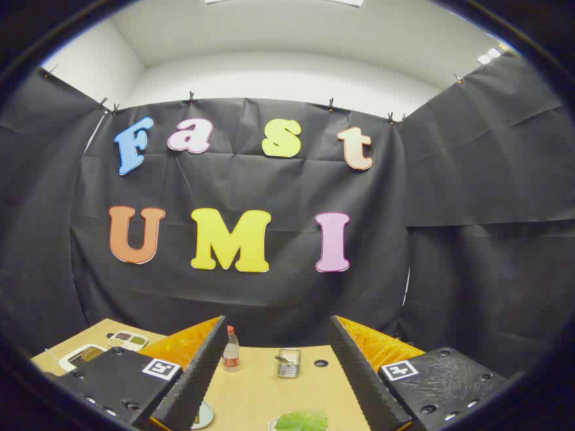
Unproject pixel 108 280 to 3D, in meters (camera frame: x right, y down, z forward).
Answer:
(-0.903, 0.361, 0.719)

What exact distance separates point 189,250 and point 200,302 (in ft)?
0.938

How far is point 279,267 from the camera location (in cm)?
92.3

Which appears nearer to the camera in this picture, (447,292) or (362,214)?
(447,292)

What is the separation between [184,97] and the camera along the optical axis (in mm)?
954

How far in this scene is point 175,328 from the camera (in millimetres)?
773

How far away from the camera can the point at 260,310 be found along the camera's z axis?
871 millimetres

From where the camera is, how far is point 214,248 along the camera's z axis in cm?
89.7

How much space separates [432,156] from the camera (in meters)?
0.829

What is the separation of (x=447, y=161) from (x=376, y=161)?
396 mm

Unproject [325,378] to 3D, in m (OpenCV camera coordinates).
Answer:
(0.136, 0.636, 0.494)

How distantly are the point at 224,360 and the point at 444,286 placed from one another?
0.926 meters

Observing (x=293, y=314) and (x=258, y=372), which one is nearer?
(x=258, y=372)

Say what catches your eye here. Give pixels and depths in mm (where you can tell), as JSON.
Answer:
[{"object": "small metal toaster", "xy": [289, 363], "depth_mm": 535}, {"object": "light wooden table", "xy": [258, 395]}, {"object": "small plate", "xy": [203, 416]}, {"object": "red cap", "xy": [230, 330]}, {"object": "green leaf", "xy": [302, 423]}]

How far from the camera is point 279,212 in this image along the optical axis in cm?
96.5

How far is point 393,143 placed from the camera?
105.1cm

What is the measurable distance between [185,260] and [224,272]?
0.195 meters

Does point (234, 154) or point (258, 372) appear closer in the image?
point (258, 372)
